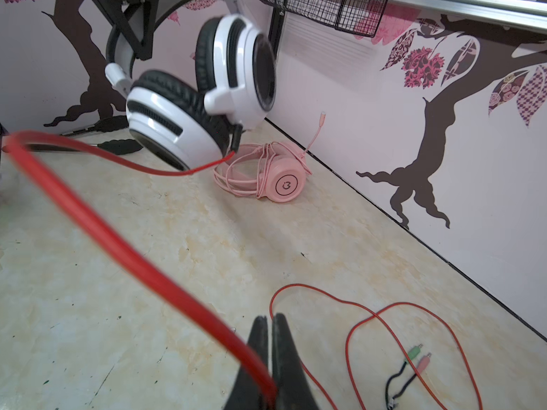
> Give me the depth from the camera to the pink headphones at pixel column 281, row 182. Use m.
The depth is 0.503 m.
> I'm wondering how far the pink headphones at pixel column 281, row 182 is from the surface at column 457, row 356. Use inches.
The distance is about 15.5 in.
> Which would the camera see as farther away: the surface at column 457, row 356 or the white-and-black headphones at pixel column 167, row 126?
I'd go with the surface at column 457, row 356.
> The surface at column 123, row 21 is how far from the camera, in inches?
Depth: 9.7 in.
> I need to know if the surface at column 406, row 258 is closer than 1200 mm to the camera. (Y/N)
Y
